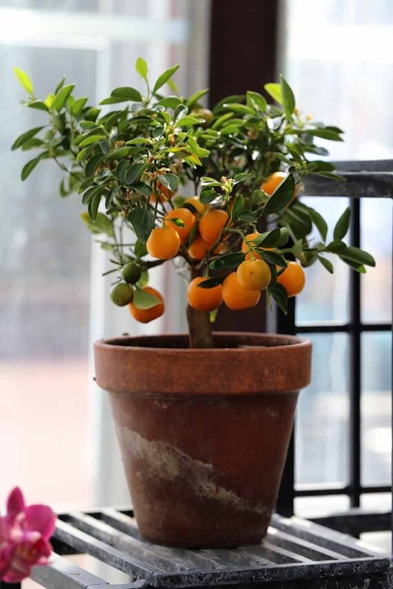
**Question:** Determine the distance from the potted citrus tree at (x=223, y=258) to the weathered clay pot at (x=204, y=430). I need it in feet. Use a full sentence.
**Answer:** The 3D distance between the potted citrus tree at (x=223, y=258) and the weathered clay pot at (x=204, y=430) comes to 0.6 feet.

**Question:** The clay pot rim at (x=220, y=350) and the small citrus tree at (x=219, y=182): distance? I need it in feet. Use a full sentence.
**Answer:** The direct distance between the clay pot rim at (x=220, y=350) and the small citrus tree at (x=219, y=182) works out to 0.5 feet.

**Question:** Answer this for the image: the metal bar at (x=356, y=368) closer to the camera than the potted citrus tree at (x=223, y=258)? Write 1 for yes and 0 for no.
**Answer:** 0

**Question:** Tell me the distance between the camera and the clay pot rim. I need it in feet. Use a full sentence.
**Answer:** The camera is separated from the clay pot rim by 4.5 feet.

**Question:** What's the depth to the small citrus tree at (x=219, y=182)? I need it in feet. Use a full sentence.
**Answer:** The small citrus tree at (x=219, y=182) sits 4.6 feet from the camera.

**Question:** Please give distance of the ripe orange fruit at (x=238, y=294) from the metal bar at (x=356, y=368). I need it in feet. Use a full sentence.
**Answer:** The estimated distance from the metal bar at (x=356, y=368) to the ripe orange fruit at (x=238, y=294) is 1.5 feet.

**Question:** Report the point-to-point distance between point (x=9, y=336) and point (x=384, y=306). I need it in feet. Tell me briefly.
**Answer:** Point (x=9, y=336) and point (x=384, y=306) are 1.7 feet apart.

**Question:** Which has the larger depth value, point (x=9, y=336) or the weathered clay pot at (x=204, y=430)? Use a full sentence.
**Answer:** Of the pair point (x=9, y=336) and the weathered clay pot at (x=204, y=430), the one farther out is point (x=9, y=336).

